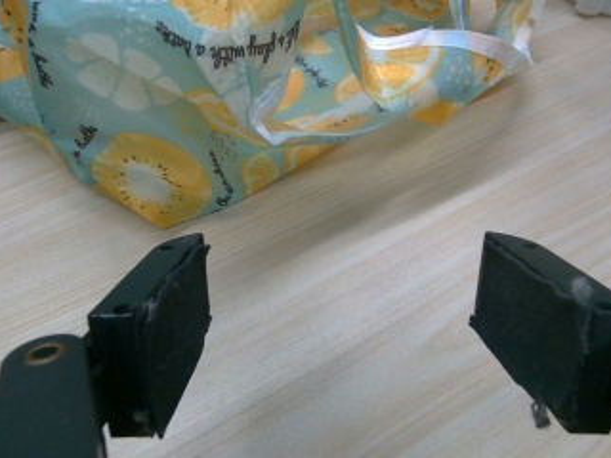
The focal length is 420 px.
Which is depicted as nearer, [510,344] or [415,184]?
[510,344]

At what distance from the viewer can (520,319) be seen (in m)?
0.083

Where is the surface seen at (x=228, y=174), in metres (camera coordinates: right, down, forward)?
(-0.031, -0.022, 0.166)

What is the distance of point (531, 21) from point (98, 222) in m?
0.248

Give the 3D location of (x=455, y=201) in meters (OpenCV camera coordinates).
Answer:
(0.066, -0.012, 0.182)

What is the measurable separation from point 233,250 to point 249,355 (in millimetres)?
45

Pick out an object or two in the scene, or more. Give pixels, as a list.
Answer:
- bag [184,105]

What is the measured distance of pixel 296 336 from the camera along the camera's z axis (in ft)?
0.485

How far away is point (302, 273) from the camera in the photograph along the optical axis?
0.163 metres

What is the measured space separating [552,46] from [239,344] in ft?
0.842

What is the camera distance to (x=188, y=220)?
17.7cm

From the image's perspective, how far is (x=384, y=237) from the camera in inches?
6.77

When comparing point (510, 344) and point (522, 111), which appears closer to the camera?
point (510, 344)

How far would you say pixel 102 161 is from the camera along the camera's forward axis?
15.4 centimetres

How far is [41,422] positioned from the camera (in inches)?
1.94

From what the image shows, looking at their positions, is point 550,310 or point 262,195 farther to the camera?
point 262,195

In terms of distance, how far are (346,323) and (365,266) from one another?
0.025m

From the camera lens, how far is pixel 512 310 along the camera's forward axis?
8.6 centimetres
